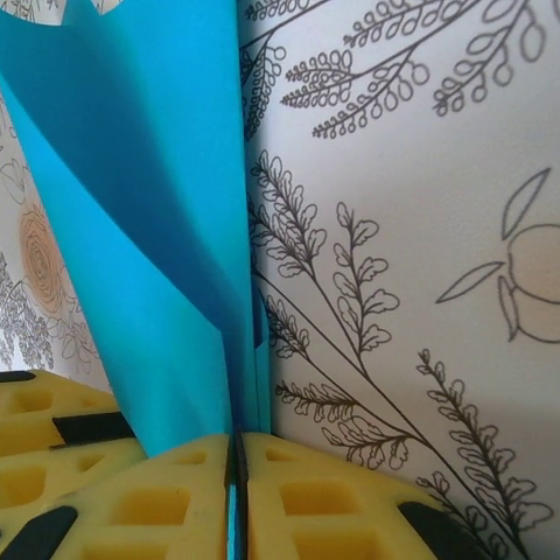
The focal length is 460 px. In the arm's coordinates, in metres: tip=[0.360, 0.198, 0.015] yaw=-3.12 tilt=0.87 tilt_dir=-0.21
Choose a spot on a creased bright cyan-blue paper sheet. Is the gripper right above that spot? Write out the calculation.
Creased bright cyan-blue paper sheet: at (123, 98)
Where the gripper would land: (252, 444)
Error right in the picture ≈ -0.027 m
Error up in the picture ≈ 0.071 m
Picture right, in the arm's axes = (cos(yaw), sin(yaw)) = (cos(-3.12), sin(-3.12)) = (-1.000, -0.022)
Picture up, in the arm's axes = (-sin(yaw), cos(yaw)) = (0.022, -1.000)
Move = error right * picture right + error up * picture up = -0.027 * (-1.000, -0.022) + 0.071 * (0.022, -1.000) = (0.029, -0.070) m
Target = tip + move = (0.360, 0.198) + (0.029, -0.070) = (0.389, 0.128) m
Distance to move = sqrt(0.029^2 + (-0.070)^2) = 0.076 m
Lined up (within 0.02 m)? 0.076 >= 0.02, so no
